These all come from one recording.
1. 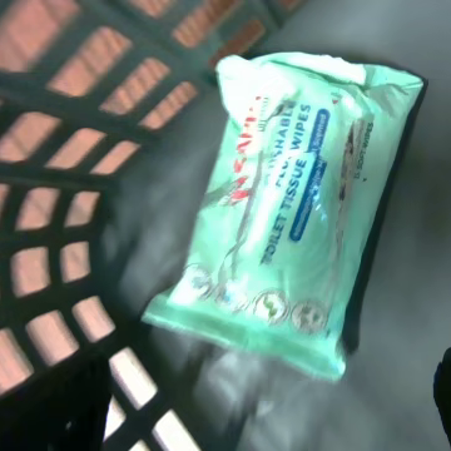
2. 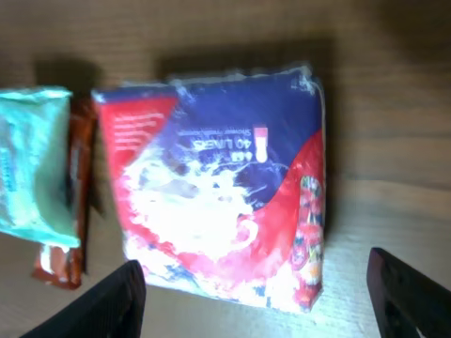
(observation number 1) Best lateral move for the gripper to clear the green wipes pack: left.
